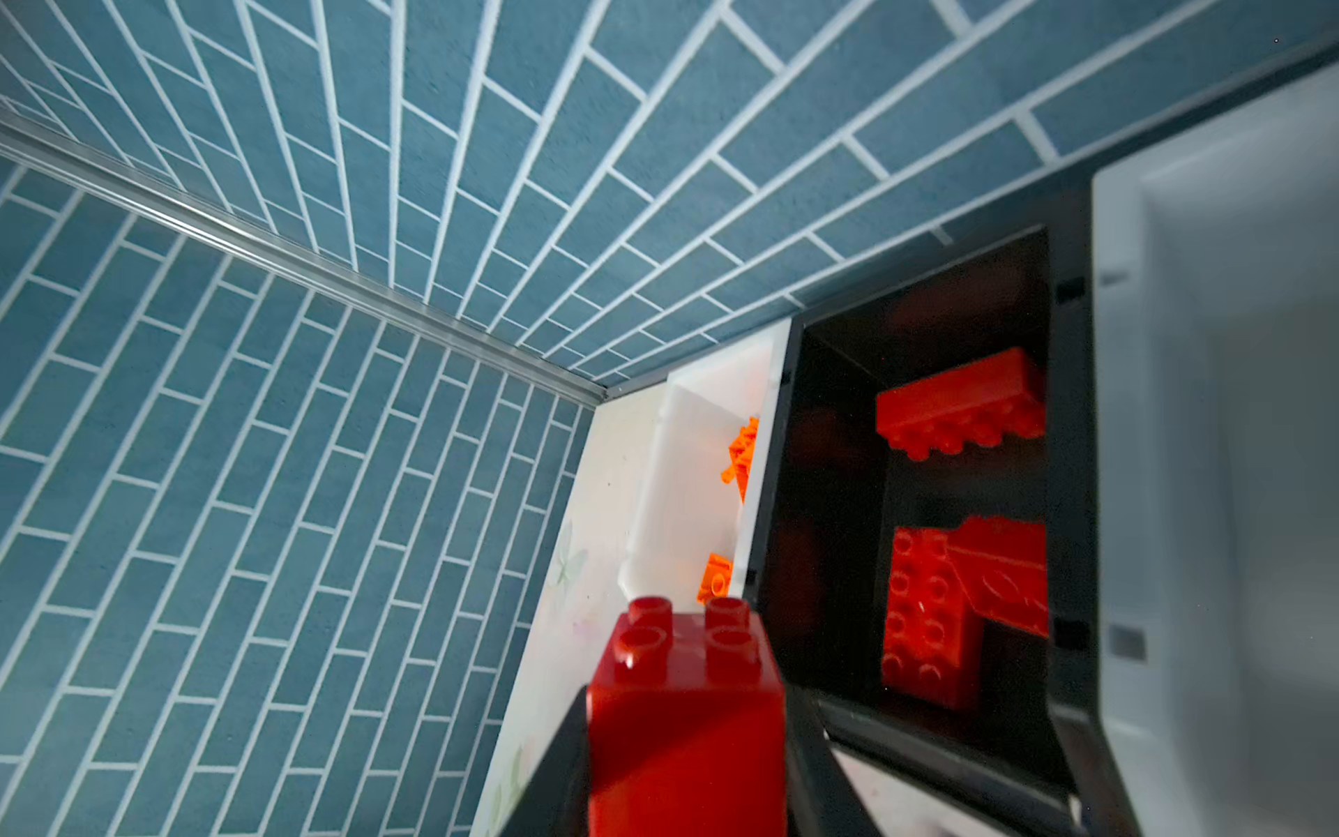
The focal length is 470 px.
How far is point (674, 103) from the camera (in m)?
0.251
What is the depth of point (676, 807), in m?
0.072
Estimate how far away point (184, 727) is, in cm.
49.6
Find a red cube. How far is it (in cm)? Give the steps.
Location: (685, 695)
Endpoints: (588, 717), (784, 717)
Apparent span = 784 - 588 = 196 px
Actual span: about 3.0 cm
Distance = focal length * actual span / apparent span = 470 * 3.0 / 196 = 7.2 cm
